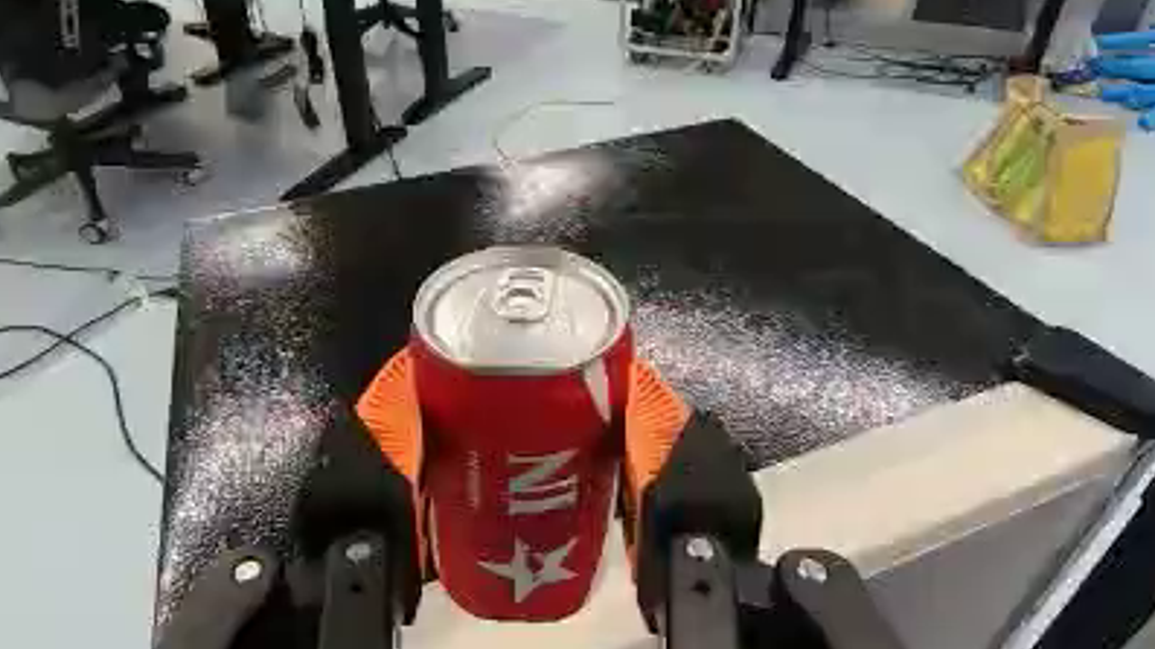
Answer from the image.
What does the yellow bag measure across? Tell me briefly.
Answer:
That'd be about 38.1 cm.
Which is farther away in this picture, the yellow bag or the red drink can? Tell me briefly.
Answer:
I'd go with the yellow bag.
